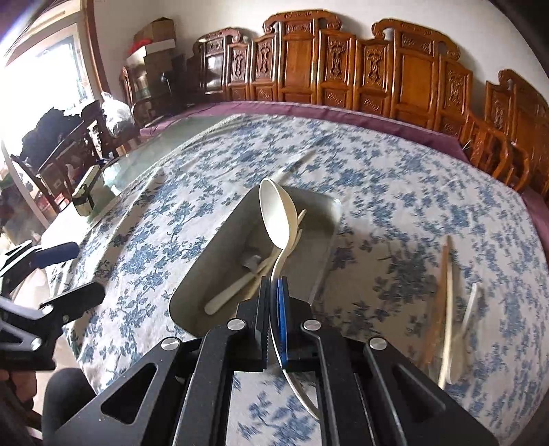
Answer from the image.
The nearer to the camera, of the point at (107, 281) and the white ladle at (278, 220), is the white ladle at (278, 220).
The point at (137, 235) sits 31.6 cm from the camera.
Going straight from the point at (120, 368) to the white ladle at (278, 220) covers 25.8 cm.
